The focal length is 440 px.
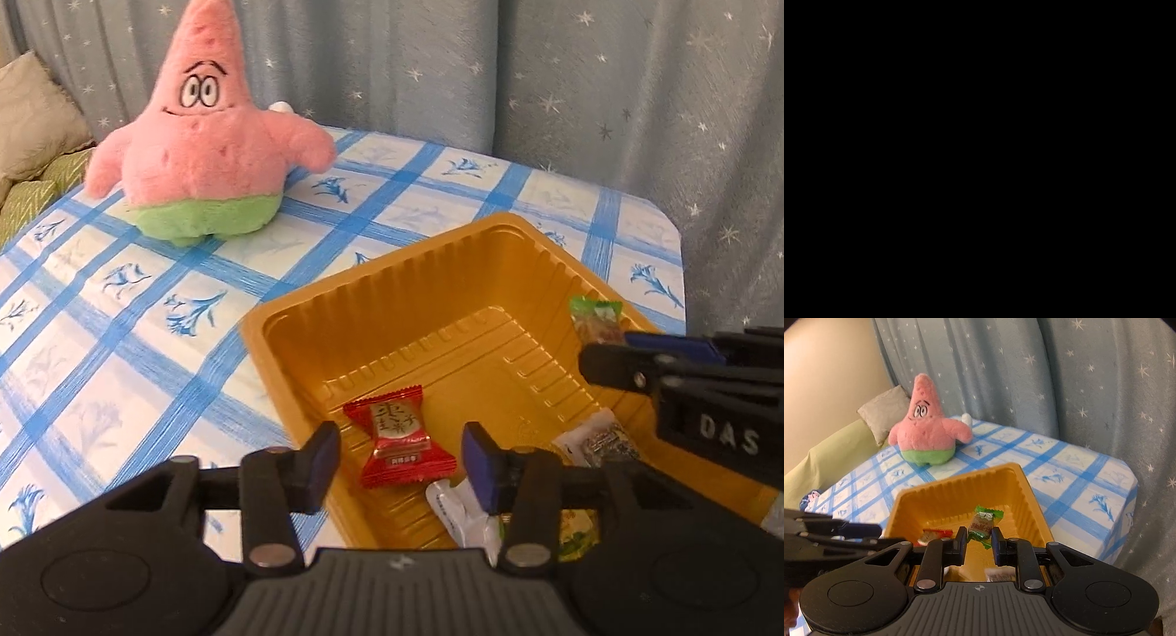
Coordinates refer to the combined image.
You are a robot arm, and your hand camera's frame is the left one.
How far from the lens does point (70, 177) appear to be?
810 millimetres

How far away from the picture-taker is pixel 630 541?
5.7 centimetres

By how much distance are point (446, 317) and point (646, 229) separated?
27.8cm

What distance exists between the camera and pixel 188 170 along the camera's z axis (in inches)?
12.55

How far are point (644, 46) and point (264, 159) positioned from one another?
451mm

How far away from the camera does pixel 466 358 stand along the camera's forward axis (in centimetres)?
30.3

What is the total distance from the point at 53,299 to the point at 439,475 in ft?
1.417

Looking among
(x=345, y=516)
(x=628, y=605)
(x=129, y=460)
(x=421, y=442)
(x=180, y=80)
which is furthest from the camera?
(x=180, y=80)

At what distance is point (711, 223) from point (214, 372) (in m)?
0.614

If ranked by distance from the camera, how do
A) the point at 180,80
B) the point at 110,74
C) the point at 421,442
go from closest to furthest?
the point at 421,442 → the point at 180,80 → the point at 110,74

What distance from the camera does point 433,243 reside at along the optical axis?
0.956ft

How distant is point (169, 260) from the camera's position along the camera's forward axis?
39.6 centimetres

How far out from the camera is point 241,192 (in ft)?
1.165

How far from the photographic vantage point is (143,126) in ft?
1.039

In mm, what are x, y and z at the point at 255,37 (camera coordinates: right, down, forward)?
(-226, -460, 583)

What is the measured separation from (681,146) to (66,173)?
48.70 inches

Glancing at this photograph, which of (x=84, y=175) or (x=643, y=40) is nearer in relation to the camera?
(x=643, y=40)

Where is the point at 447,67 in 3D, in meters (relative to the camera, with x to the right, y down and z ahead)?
(0.066, -0.303, 0.462)

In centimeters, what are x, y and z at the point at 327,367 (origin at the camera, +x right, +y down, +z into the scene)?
(-4.3, 3.2, 28.6)

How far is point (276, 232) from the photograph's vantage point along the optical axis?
0.417 meters

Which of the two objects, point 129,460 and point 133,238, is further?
point 133,238

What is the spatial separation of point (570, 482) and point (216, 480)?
0.263 feet

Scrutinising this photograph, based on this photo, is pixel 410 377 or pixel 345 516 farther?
pixel 410 377
